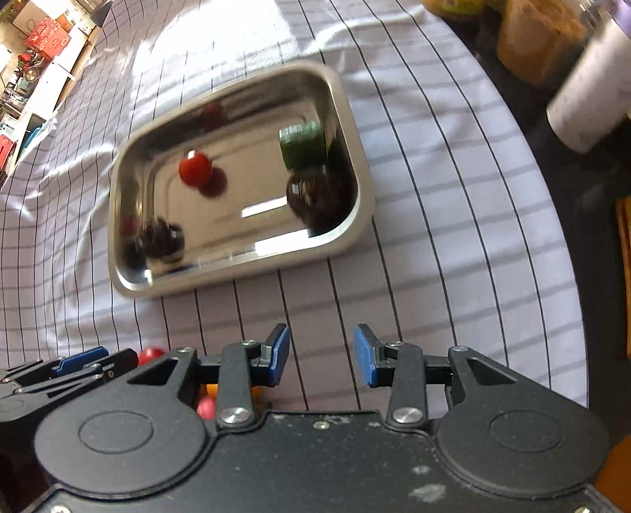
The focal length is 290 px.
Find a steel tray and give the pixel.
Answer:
(252, 272)

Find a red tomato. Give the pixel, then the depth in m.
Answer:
(195,169), 0.240 m

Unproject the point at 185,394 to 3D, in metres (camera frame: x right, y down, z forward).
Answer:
(-0.037, 0.036, 0.067)

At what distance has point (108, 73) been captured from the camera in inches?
14.35

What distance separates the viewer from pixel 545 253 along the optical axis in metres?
0.196

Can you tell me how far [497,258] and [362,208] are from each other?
117 millimetres

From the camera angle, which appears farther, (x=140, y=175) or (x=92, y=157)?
(x=92, y=157)

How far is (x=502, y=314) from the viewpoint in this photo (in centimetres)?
19.9

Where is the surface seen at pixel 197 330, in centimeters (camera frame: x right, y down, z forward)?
(-11.3, 6.4, 24.2)

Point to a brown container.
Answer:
(536, 40)

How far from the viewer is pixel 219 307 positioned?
241 millimetres

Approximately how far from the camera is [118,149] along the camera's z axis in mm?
292

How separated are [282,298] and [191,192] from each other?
0.467ft

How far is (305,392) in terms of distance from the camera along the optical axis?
0.217m

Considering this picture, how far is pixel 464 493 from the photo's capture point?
3.3cm

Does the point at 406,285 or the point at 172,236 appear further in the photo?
the point at 172,236

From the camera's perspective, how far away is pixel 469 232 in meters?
0.214

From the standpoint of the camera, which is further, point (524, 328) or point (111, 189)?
point (111, 189)

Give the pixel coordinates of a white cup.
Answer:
(587,106)

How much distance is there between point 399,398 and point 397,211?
0.183 m

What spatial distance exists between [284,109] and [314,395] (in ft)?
0.846
